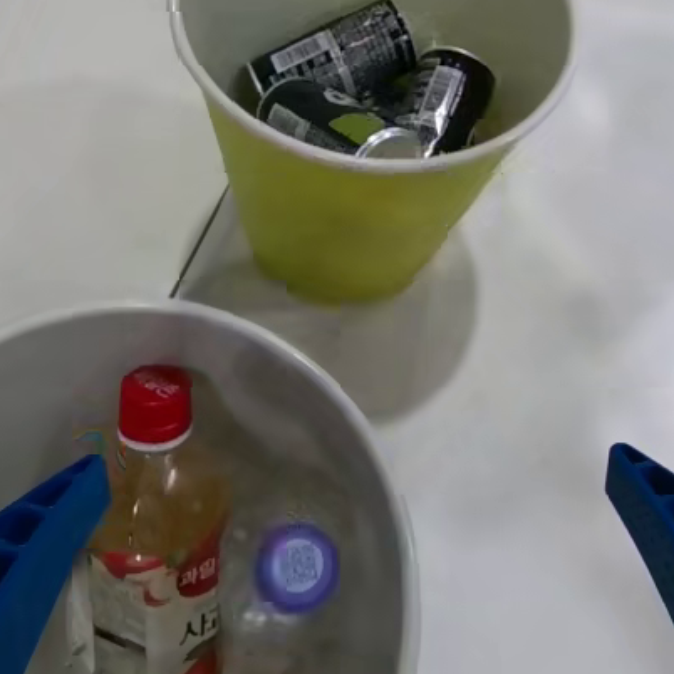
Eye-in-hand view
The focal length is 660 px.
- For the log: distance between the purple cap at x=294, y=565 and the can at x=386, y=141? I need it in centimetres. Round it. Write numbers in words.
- twenty centimetres
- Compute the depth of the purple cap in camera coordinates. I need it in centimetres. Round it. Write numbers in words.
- twenty-four centimetres
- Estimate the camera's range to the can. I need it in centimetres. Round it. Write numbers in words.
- thirty-three centimetres
